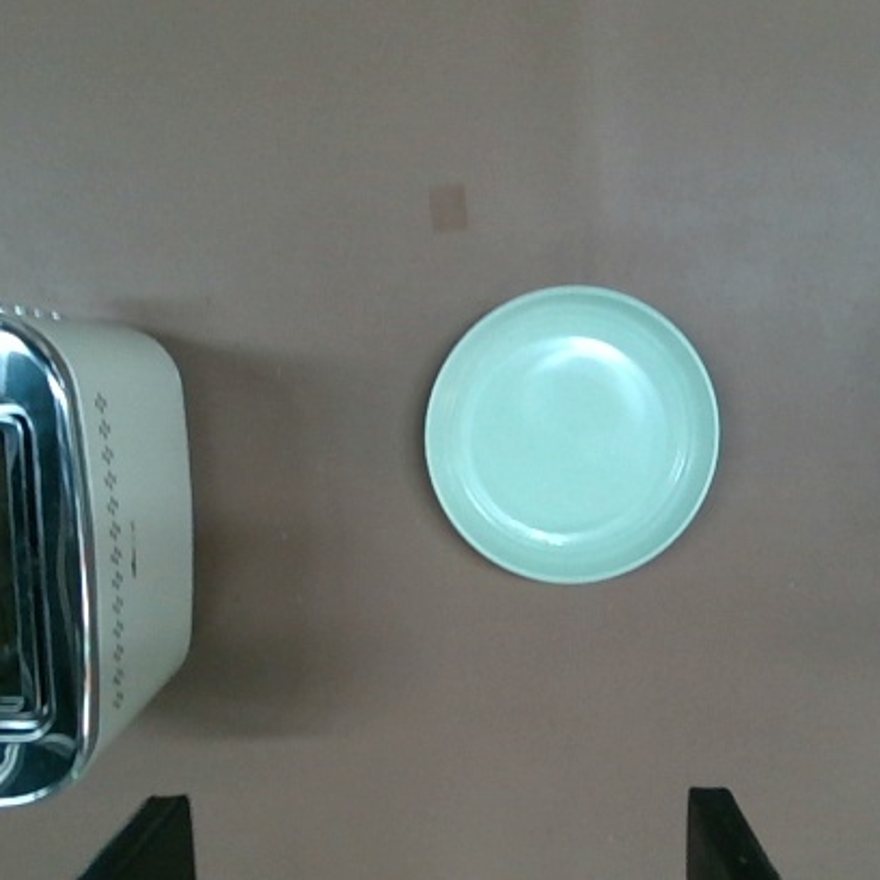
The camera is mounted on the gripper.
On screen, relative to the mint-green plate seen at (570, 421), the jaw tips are lower.
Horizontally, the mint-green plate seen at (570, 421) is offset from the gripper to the right.
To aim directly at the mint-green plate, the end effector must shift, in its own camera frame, up.
